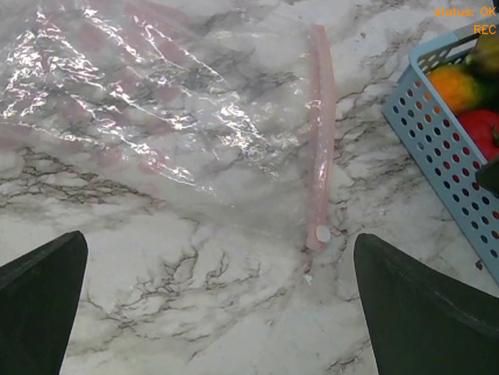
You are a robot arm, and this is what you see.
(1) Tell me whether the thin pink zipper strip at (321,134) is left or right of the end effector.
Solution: right
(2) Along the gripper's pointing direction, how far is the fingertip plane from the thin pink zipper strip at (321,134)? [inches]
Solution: roughly 10.0 inches
